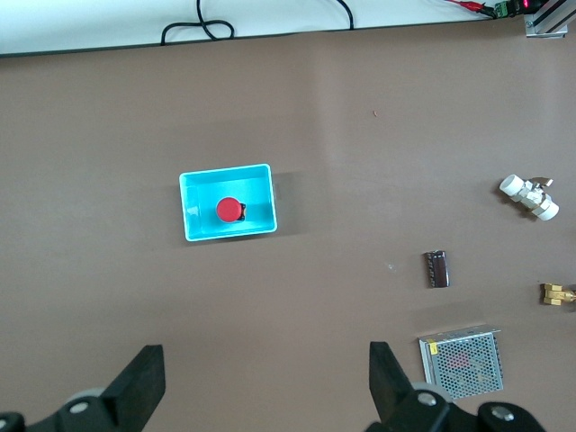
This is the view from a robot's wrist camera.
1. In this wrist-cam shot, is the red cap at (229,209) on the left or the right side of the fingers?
left
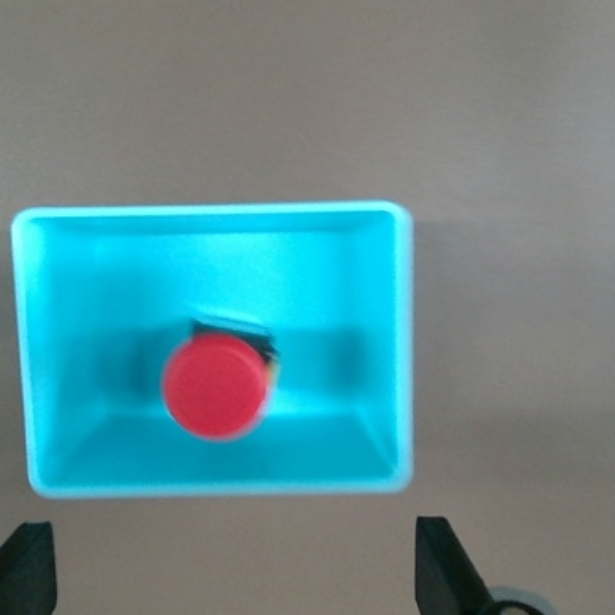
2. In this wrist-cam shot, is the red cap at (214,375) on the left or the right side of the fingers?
left
